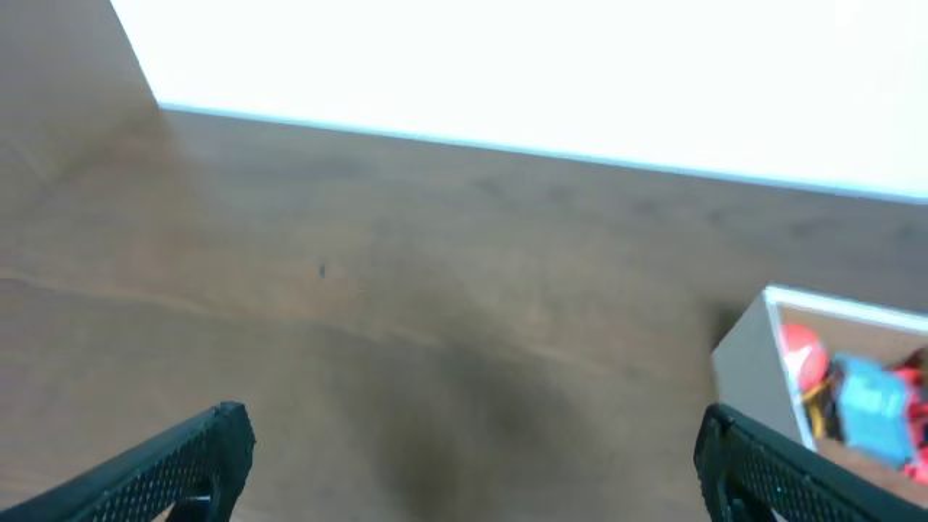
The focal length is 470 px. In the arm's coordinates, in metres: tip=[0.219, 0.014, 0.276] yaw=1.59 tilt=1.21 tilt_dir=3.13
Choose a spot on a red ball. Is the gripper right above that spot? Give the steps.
Red ball: pixel (804, 350)
Where the gripper would land: below the picture
Offset right in the picture: about 0.282 m
Offset up in the picture: about 0.162 m
Picture right, in the arm's axes = (cos(yaw), sin(yaw)) = (cos(1.59), sin(1.59)) = (-0.019, 1.000)
Picture up, in the arm's axes = (-sin(yaw), cos(yaw)) = (-1.000, -0.019)
Move = offset right * picture right + offset up * picture up = 0.282 * (-0.019, 1.000) + 0.162 * (-1.000, -0.019) = (-0.167, 0.279) m
Goal = tip + move = (0.219, 0.014) + (-0.167, 0.279) = (0.052, 0.293) m
Distance to move = sqrt((-0.167)^2 + 0.279^2) = 0.325 m
Lined up (within 0.02 m)? 0.325 >= 0.02, so no
